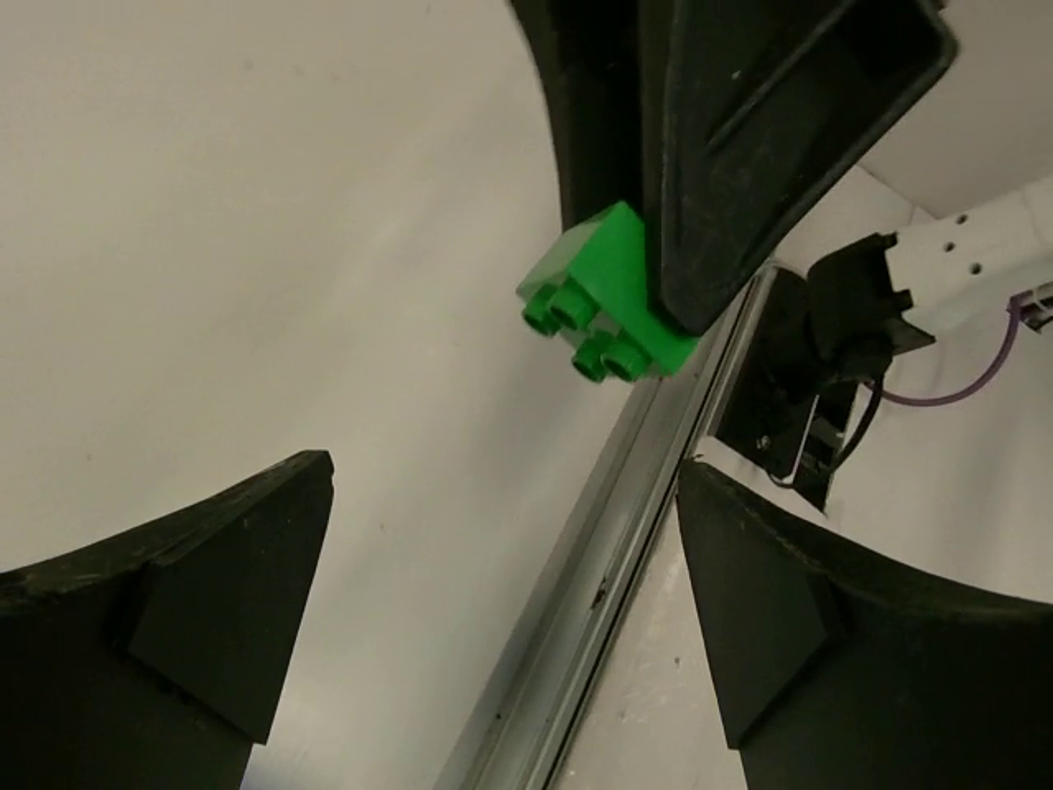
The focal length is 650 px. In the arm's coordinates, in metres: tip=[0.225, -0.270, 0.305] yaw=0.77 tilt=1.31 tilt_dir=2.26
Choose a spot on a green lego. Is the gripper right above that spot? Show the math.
Green lego: at (583, 295)
Spot straight below the gripper: (378, 606)
Gap right in the image ≈ 0.007 m
Gap up in the image ≈ 0.026 m
Image right, in the arm's axes = (cos(yaw), sin(yaw)) = (cos(0.77), sin(0.77)) = (0.718, 0.696)
Image up, in the arm's axes = (-sin(yaw), cos(yaw)) = (-0.696, 0.718)
Move = gap right · image right + gap up · image up = 0.007 · (0.718, 0.696) + 0.026 · (-0.696, 0.718) = (-0.013, 0.024) m
Goal = tip + move = (0.225, -0.270) + (-0.013, 0.024) = (0.212, -0.246) m
Distance to move = √((-0.013)² + 0.024²) = 0.027 m
Lined up (within 0.02 m)? 0.027 ≥ 0.02, so no
